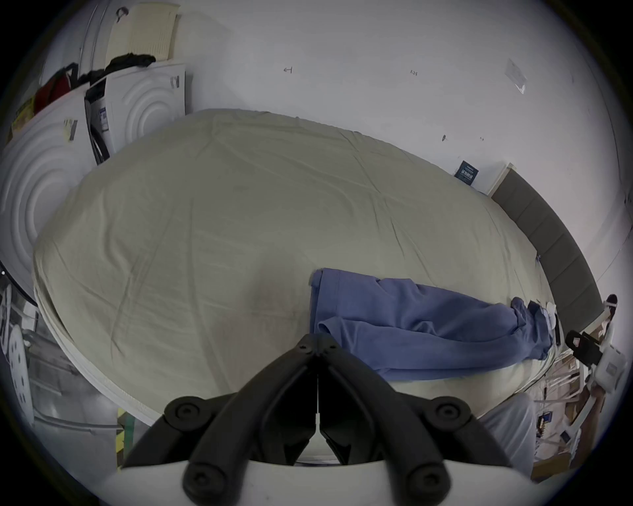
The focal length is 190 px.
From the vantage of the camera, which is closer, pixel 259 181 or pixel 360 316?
pixel 360 316

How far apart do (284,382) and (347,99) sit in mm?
1170

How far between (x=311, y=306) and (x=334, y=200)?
0.22 m

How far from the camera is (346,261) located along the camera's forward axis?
0.26m

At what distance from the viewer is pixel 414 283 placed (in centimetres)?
25.0

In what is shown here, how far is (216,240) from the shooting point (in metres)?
0.23

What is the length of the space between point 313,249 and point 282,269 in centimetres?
5.7

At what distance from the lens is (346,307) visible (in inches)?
8.23

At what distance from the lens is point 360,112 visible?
33.05 inches

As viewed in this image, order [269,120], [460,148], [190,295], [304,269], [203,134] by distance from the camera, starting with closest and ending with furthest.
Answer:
[190,295] < [304,269] < [203,134] < [269,120] < [460,148]

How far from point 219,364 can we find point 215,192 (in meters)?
0.28

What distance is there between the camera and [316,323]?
0.629ft

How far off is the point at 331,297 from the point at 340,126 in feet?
3.45

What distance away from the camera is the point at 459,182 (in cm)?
82.7

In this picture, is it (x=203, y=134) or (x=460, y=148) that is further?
(x=460, y=148)

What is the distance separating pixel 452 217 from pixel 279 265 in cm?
52.8

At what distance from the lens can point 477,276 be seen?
1.075 ft

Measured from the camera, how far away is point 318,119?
891 millimetres

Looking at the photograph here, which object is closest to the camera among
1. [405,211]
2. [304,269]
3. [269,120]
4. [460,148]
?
[304,269]

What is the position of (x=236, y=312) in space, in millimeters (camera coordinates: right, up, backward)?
(-87, -64, -186)

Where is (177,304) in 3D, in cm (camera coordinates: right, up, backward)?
(-15.8, -5.8, -17.0)

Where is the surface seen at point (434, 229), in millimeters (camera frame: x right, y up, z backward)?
(278, 58, -385)

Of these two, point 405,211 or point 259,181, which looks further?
point 405,211
